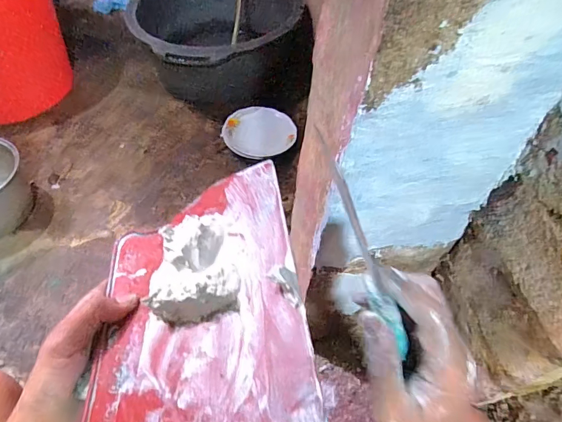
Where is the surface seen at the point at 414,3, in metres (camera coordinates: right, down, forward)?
(0.085, -0.133, 0.273)

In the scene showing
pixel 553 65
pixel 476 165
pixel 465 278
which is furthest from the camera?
pixel 465 278

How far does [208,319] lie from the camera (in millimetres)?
242

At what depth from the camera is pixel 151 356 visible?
0.793ft

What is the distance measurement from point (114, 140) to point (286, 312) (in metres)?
1.16

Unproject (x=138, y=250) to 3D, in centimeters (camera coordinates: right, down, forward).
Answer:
(-11.2, 3.1, 31.1)

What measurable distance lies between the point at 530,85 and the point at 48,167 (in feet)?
3.76

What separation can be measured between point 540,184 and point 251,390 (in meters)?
0.35

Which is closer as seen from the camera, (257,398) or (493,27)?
(257,398)

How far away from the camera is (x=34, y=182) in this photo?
1067mm

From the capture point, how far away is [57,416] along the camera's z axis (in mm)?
252

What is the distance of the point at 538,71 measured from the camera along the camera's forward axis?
1.137 ft

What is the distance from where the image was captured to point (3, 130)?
125.4 centimetres

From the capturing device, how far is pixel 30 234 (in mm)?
980

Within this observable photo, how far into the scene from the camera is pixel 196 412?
205 millimetres

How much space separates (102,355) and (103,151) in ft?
3.45

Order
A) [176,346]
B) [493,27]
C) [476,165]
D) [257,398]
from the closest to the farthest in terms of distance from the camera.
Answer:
[257,398], [176,346], [493,27], [476,165]

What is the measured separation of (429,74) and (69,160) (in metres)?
1.10

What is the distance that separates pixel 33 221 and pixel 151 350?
0.95 meters

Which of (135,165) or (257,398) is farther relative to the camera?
(135,165)

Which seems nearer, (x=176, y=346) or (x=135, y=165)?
(x=176, y=346)

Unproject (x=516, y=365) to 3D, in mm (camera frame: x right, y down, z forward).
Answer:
(258, 170, 478)

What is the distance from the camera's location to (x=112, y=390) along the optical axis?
0.24 meters
